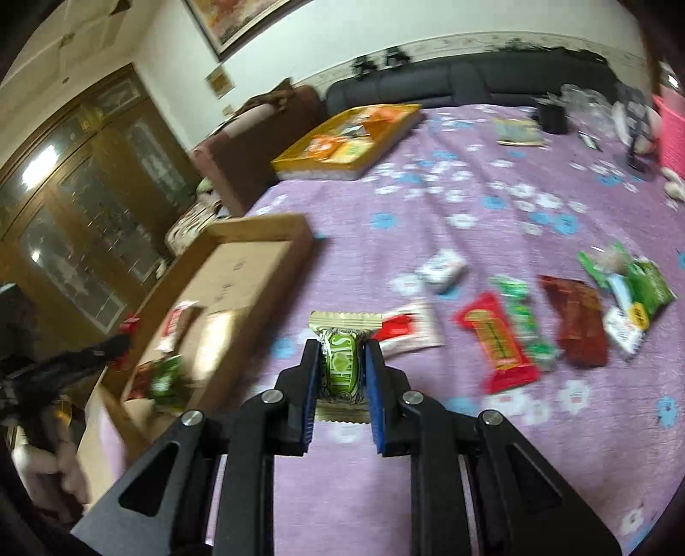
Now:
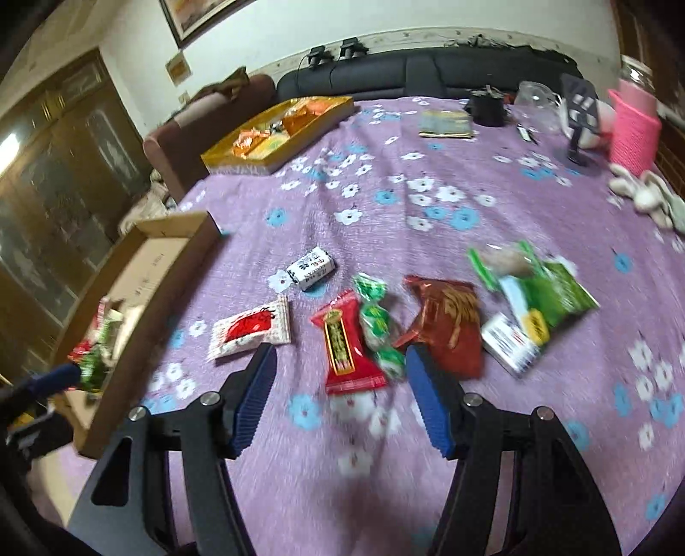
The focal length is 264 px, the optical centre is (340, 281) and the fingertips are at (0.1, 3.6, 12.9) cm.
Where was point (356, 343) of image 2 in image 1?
[511, 340]
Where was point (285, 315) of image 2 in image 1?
[431, 318]
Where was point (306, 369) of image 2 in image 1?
[463, 369]
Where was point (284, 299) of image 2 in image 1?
[425, 302]
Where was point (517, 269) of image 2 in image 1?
[620, 268]
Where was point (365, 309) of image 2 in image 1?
[511, 307]
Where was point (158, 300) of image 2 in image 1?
[261, 304]
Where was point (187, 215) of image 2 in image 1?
[278, 217]
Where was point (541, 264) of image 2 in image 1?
[634, 264]
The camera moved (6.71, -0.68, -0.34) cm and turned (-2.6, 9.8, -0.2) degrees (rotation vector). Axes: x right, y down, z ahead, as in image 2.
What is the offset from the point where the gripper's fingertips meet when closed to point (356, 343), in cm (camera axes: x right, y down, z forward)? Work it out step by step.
In image 1: (511, 340)
Lens distortion: too large to triangulate
Estimated depth ≈ 14.6 cm
Right of the camera = (x - centre x) × depth / focal length = (356 - 340) × 14.6 / 264 = 0.9 cm
Down from the camera = (y - centre y) × depth / focal length = (343 - 281) × 14.6 / 264 = 3.4 cm
Offset = (right, down, depth) - fingertips = (0.9, 3.4, 14.6) - (0.1, 3.6, 12.9) = (0.8, -0.2, 1.7) cm
Between the fingers? no
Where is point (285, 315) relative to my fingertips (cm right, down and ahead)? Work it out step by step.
In image 1: (431, 318)
Lens distortion: small
With the camera's turn undone = (431, 318) rotated by (2.6, -9.8, 0.2) degrees = (382, 305)
Parallax in x = 382 - 285 = 97 px
Pixels from centre = 382 - 340 = 42 px
Depth = (focal length × move right - pixels from centre × move ahead) / parallax = (264 × 6.71 - 42 × (-0.34)) / 97 = (1771.44 - (-14.28)) / 97 = 1785.72 / 97 = 18.4 cm
Right of the camera = (x - centre x) × depth / focal length = (285 - 340) × 18.4 / 264 = -3.8 cm
Down from the camera = (y - centre y) × depth / focal length = (315 - 281) × 18.4 / 264 = 2.4 cm
Offset = (right, down, depth) - fingertips = (-3.8, 2.4, 18.4) - (0.1, 3.6, 12.9) = (-3.9, -1.2, 5.5) cm
Between the fingers? no
